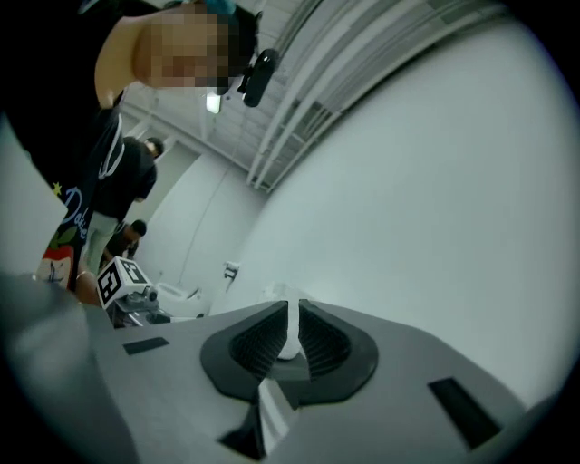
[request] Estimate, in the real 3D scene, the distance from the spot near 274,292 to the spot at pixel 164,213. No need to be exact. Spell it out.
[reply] one hundred five inches
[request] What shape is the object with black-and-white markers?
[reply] It is boxy, like a cube with flat square faces.
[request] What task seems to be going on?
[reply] A hand-held gripper seems to be gripping or handling a small white object.
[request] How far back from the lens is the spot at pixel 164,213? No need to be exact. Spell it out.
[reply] seventy-one inches
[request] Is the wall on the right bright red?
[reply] No, it's pale and whitish.
